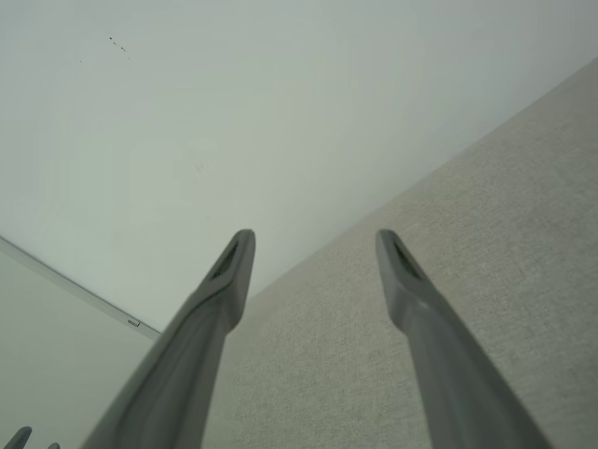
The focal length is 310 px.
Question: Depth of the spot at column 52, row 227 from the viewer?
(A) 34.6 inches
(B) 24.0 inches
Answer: (A) 34.6 inches

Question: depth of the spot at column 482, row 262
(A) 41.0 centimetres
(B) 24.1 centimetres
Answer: (B) 24.1 centimetres

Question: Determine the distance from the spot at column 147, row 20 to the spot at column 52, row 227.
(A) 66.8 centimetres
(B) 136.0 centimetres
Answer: (A) 66.8 centimetres

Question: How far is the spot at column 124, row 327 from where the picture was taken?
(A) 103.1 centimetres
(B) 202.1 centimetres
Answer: (A) 103.1 centimetres

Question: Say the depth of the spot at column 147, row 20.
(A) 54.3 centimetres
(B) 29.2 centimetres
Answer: (A) 54.3 centimetres

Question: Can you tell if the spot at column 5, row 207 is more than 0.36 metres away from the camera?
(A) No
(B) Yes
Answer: (B) Yes

